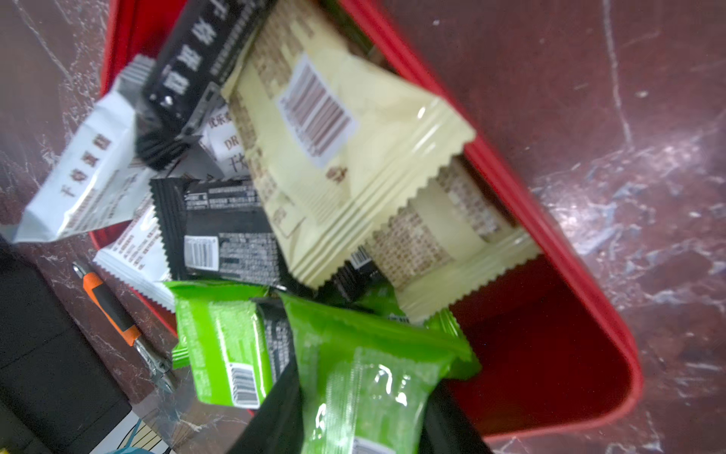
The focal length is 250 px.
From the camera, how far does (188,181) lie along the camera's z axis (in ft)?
0.42

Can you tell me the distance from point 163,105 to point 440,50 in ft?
0.33

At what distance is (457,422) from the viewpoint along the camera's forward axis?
64mm

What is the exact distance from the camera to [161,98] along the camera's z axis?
0.08 meters

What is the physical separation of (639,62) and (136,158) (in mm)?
190

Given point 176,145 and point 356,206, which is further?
point 176,145

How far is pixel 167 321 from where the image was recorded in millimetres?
156

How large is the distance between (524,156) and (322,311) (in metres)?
0.10

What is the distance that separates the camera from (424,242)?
8.0 centimetres

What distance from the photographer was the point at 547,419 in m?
0.08

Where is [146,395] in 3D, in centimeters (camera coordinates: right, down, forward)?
(-37.7, 28.8, 45.7)

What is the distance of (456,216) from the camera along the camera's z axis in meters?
0.07

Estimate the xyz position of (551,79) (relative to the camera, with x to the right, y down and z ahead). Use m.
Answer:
(0.071, -0.049, 0.093)

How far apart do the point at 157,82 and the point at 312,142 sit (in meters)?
0.05

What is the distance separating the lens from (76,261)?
312 millimetres

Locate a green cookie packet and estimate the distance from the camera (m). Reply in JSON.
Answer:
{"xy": [365, 377], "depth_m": 0.070}

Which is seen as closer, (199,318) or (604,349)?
(604,349)

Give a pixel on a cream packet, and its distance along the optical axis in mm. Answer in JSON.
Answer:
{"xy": [333, 157], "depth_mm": 63}

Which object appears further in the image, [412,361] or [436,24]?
[436,24]
